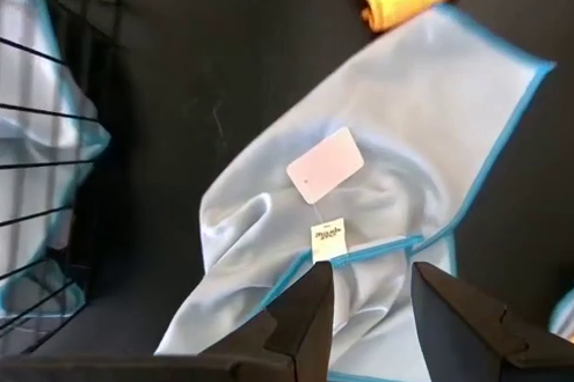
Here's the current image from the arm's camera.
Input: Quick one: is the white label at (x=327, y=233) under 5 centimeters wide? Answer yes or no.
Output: yes
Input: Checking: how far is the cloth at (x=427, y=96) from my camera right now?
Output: Its depth is about 26.4 centimeters.
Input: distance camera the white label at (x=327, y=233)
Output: The white label at (x=327, y=233) sits about 27.9 centimeters away.
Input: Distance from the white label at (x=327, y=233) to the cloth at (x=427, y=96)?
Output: Just about 12.1 centimeters.
